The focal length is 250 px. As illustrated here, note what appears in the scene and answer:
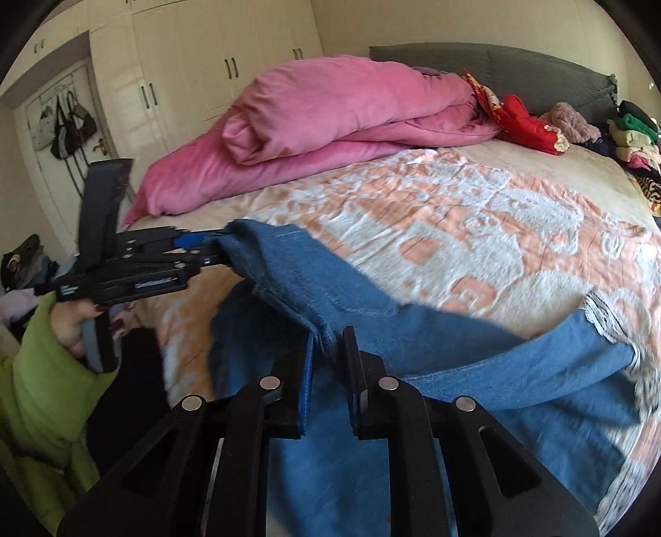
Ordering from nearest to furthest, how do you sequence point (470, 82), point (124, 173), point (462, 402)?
point (462, 402) → point (124, 173) → point (470, 82)

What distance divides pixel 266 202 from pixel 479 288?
1.440 feet

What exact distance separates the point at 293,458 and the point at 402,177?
1.580 ft

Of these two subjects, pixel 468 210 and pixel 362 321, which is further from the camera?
pixel 468 210

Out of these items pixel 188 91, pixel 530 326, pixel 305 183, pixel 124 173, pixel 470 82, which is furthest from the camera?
pixel 188 91

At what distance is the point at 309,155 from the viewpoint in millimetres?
575

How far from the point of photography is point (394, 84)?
1.558 ft

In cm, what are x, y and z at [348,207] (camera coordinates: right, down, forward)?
(3.3, -10.4, 40.6)

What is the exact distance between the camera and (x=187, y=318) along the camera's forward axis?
0.975 feet

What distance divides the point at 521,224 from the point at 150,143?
2.406 metres

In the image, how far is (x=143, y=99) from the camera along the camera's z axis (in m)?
1.283

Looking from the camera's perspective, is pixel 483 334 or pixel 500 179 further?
pixel 500 179

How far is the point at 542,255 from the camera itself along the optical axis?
9.81 inches

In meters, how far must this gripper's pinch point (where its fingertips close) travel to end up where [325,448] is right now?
0.081

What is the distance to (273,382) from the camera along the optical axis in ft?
0.242

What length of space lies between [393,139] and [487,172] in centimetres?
28.0

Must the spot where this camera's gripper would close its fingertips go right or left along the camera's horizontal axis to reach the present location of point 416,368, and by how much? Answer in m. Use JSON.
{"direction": "right", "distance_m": 0.062}

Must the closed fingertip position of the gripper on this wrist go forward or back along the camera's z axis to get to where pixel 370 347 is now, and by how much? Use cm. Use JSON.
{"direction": "forward", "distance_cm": 5.2}

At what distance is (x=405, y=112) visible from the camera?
533 mm

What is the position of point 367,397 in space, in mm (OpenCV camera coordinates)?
(12, 38, 70)

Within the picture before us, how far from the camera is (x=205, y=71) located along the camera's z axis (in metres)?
1.489

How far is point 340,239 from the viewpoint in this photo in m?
0.355

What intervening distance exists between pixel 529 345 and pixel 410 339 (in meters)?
0.104

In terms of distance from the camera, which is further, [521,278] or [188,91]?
[188,91]

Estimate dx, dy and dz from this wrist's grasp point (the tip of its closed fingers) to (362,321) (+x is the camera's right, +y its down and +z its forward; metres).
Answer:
(0.026, 0.003, 0.068)

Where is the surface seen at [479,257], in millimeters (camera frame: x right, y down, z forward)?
(185, -17, 271)

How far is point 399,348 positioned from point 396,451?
136 mm
